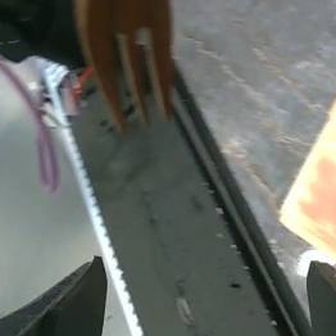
Tell me how far into the scene the black rail at (190,281) sits, measured from the camera. Use centimeters. Answer in JSON.
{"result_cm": 37.4}
Tell me how far into the scene the spot at pixel (78,218) sits, measured from the camera. Use centimeters. Answer in JSON.
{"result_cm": 48.5}
Tell me how far into the scene the spot at pixel (333,41) sits, measured from the camera. Use centimeters. Answer in JSON.
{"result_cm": 32.4}
Tell me how far into the scene the spot at pixel (46,99) sits, measured from the camera. Use centimeters. Answer in JSON.
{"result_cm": 55.7}
Tell me how far into the scene the spot at pixel (179,131) sits, measured from the camera. Use centimeters. Answer in JSON.
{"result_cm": 41.0}
